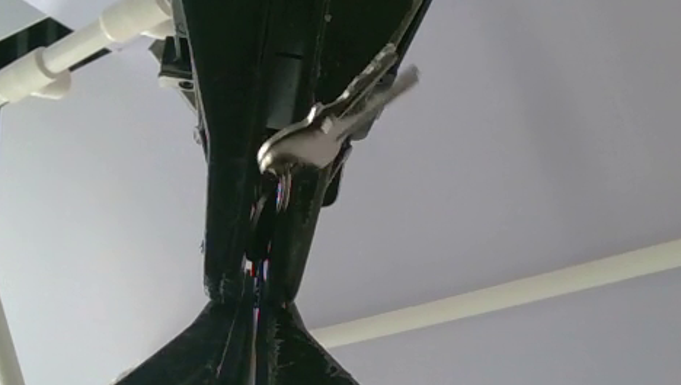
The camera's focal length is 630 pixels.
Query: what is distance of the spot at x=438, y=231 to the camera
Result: 73.1 cm
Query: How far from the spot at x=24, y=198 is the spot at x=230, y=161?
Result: 98.9 cm
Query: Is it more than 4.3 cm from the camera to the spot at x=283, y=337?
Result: yes
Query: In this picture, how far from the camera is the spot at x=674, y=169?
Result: 65.0 cm
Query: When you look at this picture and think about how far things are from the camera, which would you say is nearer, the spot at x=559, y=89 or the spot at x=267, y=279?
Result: the spot at x=267, y=279
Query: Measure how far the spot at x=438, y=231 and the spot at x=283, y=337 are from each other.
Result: 64.3 cm
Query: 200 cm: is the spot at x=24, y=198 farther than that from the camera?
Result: no
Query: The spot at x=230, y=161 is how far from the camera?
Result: 11.8 cm
